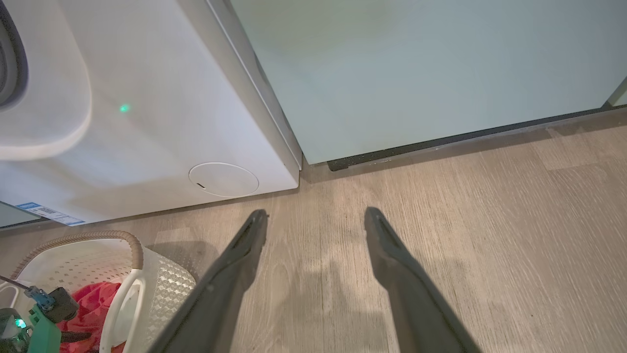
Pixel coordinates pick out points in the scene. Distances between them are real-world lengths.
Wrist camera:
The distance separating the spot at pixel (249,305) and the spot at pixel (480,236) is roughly 14 in.
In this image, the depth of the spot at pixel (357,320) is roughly 13 in.
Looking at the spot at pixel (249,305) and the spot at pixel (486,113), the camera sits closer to the spot at pixel (486,113).
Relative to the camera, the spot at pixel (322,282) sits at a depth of 14 in.
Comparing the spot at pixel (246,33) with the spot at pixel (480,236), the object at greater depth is the spot at pixel (480,236).
